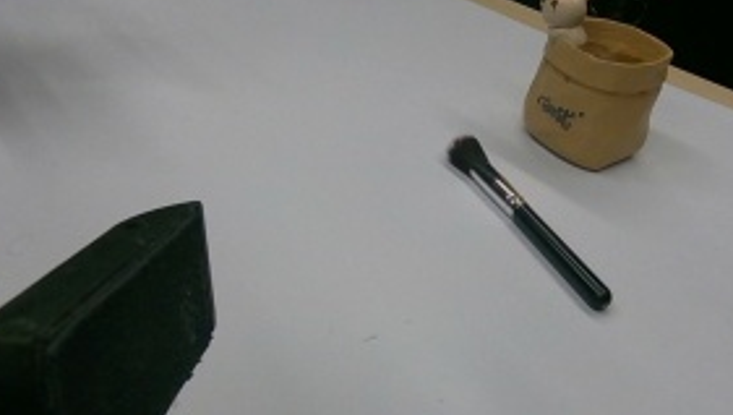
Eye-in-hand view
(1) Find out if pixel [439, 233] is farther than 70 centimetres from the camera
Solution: no
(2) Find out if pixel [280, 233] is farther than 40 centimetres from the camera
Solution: no
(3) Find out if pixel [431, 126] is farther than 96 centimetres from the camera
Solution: no
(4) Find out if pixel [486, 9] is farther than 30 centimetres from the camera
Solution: yes
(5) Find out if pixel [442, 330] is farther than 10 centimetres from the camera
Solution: yes
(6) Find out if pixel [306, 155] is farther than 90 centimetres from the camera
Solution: no
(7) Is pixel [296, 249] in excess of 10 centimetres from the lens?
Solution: yes
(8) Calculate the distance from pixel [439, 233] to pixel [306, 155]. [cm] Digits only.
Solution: 10.7
